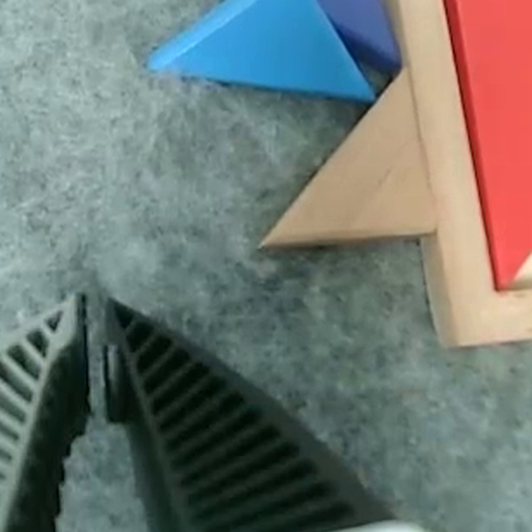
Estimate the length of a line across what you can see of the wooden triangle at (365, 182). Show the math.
Actual span ~ 2.4 cm
Opposite edges: (332, 155), (428, 234)
Span in the image = sqrt((428 - 332)**2 + (234 - 155)**2) = 124 px
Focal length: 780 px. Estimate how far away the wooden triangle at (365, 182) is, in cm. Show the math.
Depth = focal length * actual span / span in the image = 780 * 2.4 / 124 = 15.1 cm
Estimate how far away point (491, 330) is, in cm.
14.9
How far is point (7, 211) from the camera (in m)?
0.148
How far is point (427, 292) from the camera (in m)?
0.156
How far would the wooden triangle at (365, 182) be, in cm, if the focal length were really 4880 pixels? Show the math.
Depth = focal length * actual span / span in the image = 4880 * 2.4 / 124 = 94.5 cm
